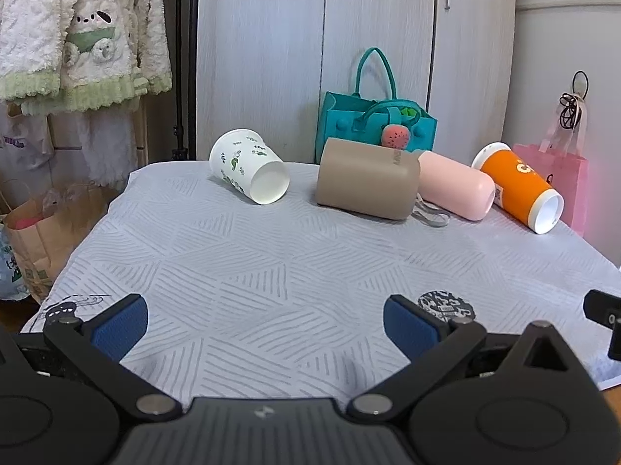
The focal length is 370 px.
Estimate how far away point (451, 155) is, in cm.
111.2
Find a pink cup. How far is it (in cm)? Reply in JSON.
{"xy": [459, 188], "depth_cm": 39.0}
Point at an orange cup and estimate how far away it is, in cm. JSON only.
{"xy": [524, 195], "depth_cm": 38.2}
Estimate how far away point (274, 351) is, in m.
0.203
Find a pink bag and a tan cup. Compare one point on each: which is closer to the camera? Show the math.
Pink bag: pixel (563, 168), depth ≈ 73.9 cm
Tan cup: pixel (360, 177), depth ≈ 36.4 cm
Depths: 36.4 < 73.9
Closer: tan cup
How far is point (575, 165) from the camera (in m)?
0.683
